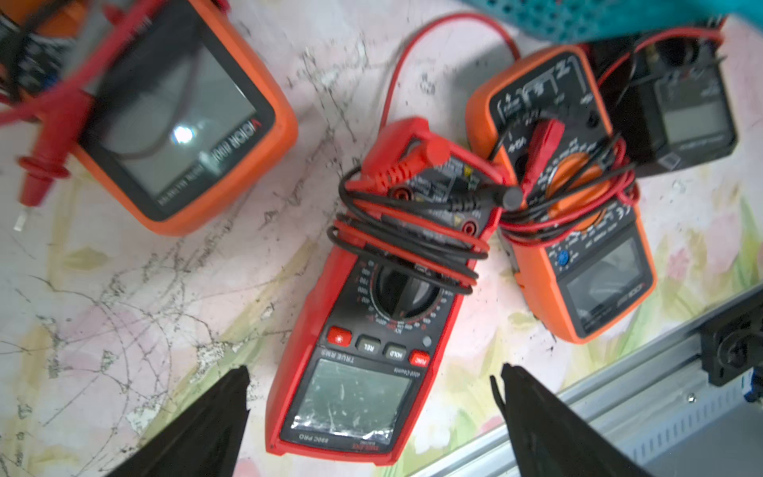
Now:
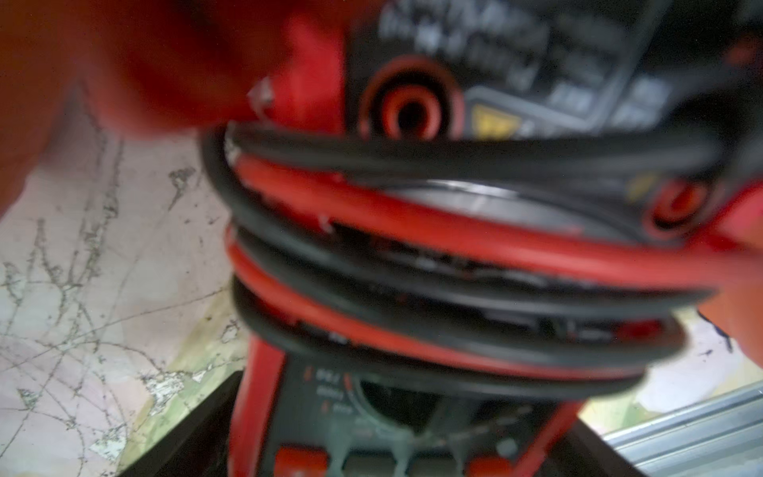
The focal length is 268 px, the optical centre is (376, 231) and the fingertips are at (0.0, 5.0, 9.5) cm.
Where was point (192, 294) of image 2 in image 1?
[253, 283]
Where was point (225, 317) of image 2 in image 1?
[268, 301]
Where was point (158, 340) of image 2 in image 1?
[220, 315]
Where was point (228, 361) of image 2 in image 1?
[260, 335]
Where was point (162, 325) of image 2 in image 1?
[227, 304]
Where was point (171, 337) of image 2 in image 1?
[229, 313]
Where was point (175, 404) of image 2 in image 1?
[212, 372]
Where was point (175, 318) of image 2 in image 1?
[237, 299]
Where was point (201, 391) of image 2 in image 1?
[234, 361]
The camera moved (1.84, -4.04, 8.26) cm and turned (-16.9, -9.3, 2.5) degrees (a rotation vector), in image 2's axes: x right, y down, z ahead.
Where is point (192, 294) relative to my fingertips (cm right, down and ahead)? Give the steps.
In image 1: (253, 283)
Lens distortion: small
With the camera's turn undone = (253, 283) rotated by (16.9, 9.3, -2.5) degrees = (305, 206)
Shift in x = 305 - 192 = 113 px
Pixels from centre = 305 - 376 = -71 px
Depth = (focal length * move right - pixels from centre * move ahead) / shift = (268 * 1.84 - (-71) * 8.26) / 113 = (493.12 - (-586.46)) / 113 = 1079.58 / 113 = 9.6 cm
Right of the camera: about -6.6 cm
Down from the camera: about 2.1 cm
From the fingertips = (right, down, depth) - fingertips = (-6.6, 2.1, 9.6) - (0.0, 5.0, 9.5) = (-6.6, -2.9, 0.1) cm
Between the fingers? no
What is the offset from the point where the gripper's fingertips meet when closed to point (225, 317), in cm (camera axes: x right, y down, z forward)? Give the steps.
In image 1: (268, 301)
Lens distortion: small
With the camera's turn undone = (268, 301) rotated by (16.9, 9.3, -2.5) degrees = (320, 222)
Shift in x = 320 - 225 = 95 px
Pixels from centre = 320 - 376 = -56 px
Depth = (focal length * move right - pixels from centre * move ahead) / shift = (268 * 1.84 - (-56) * 8.26) / 95 = (493.12 - (-462.56)) / 95 = 955.68 / 95 = 10.1 cm
Right of the camera: about -5.7 cm
Down from the camera: about 3.0 cm
From the fingertips = (right, down, depth) - fingertips = (-5.7, 3.0, 10.1) - (0.0, 5.0, 9.5) = (-5.7, -2.0, 0.6) cm
Between the fingers? no
